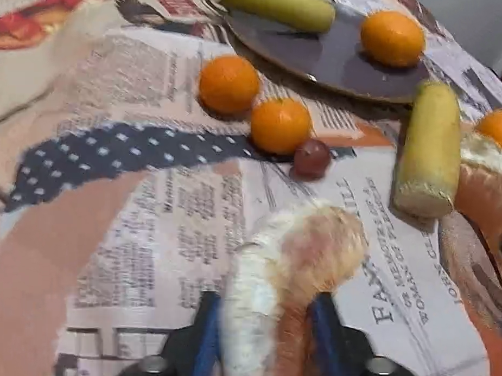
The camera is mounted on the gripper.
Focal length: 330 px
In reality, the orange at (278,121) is 3.2cm wide.
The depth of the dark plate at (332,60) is 25.9cm.
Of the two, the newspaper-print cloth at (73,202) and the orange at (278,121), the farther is the orange.
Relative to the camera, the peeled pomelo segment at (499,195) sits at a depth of 16.8cm.
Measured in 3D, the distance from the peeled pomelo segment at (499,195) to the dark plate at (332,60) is 17.3cm.
